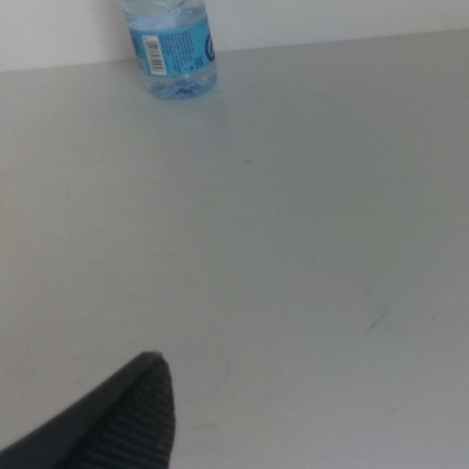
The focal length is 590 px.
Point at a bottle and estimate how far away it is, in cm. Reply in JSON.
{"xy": [166, 21], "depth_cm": 48.4}
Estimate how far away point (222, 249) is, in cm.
35.4
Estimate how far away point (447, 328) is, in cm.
29.1
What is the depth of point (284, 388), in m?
0.27
